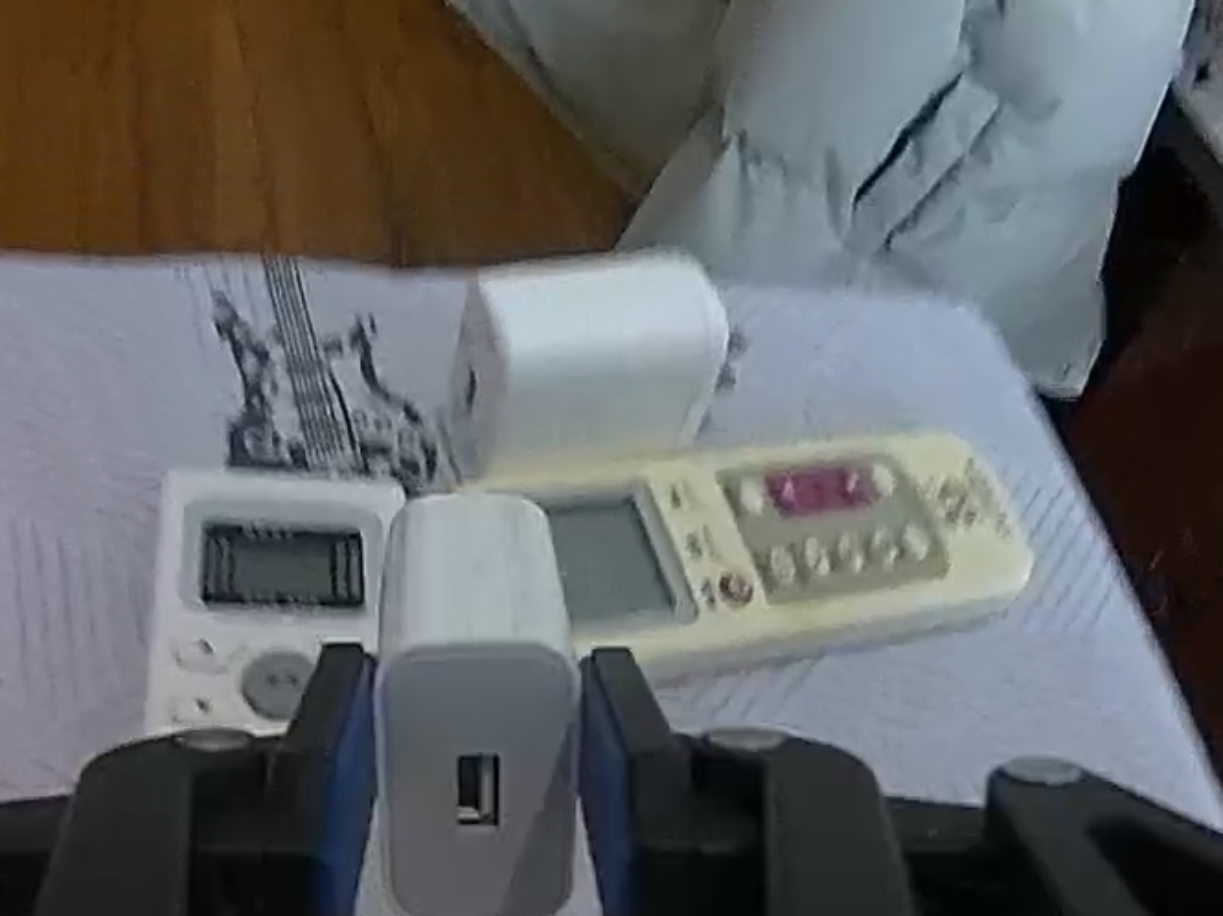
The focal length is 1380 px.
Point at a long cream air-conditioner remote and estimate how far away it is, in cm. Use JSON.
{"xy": [819, 528], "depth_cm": 32.1}
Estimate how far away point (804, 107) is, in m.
0.749
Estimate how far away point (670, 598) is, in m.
0.300
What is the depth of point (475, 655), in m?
0.131
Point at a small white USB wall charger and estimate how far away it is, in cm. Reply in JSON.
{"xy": [473, 731], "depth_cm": 13.3}
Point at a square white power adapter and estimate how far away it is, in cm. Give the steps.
Location: (589, 354)
Edge pixels: (454, 379), (728, 351)
Apparent size = √((728 - 454)² + (379 - 351)²) = 275 px
True size ≈ 6.3 cm
Distance = focal length × true size / apparent size = 1380 × 6.3 / 275 = 31.6 cm
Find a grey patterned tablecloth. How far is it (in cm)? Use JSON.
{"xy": [10, 418], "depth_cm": 32.0}
